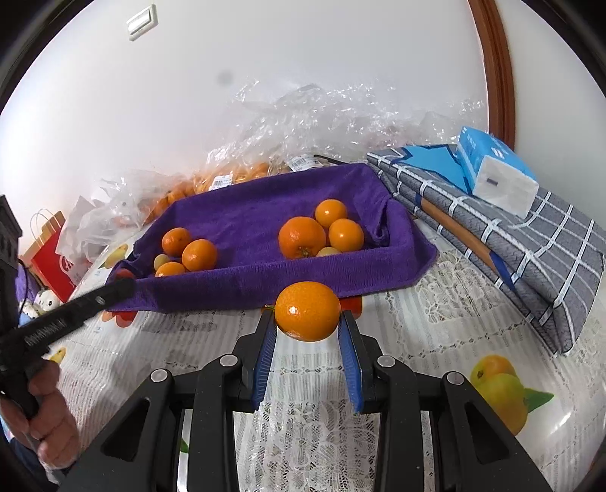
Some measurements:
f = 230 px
> The surface at (189, 405) from the surface at (364, 99), distance in centimetres? Round it.
51 cm
> camera to the surface at (364, 99) distance pls
In centimetres, please. Round it.
38 cm
> the depth at the surface at (431, 211) in centimetres? Round it.
21 cm
> What's the depth of the surface at (189, 405) in this frame in centimetres? Round it.
6 cm
> ok so the surface at (259, 354) and the surface at (175, 119), which one is further away from the camera in this shot
The surface at (175, 119)
> Can you see whether the surface at (107, 258) or the surface at (189, 344) is farther from the camera?
The surface at (107, 258)
> What's the length of the vector from the surface at (175, 119) to the surface at (431, 211) in centimetres? Round it.
55 cm
